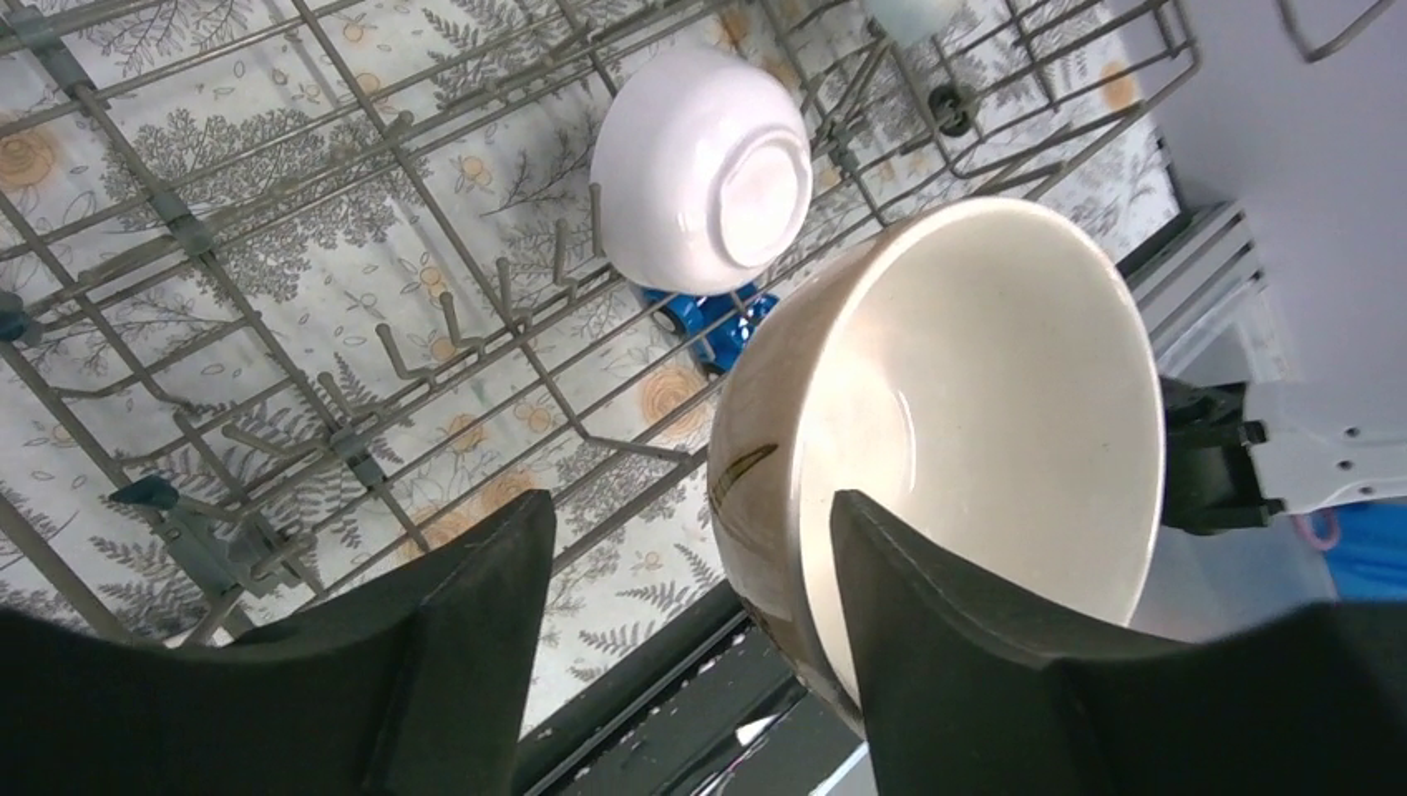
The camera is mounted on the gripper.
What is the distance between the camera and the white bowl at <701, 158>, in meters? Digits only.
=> 0.28
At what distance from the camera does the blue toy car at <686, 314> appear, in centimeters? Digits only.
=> 38
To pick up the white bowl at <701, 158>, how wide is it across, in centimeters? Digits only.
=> 10
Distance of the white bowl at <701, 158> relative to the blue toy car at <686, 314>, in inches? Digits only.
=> 4
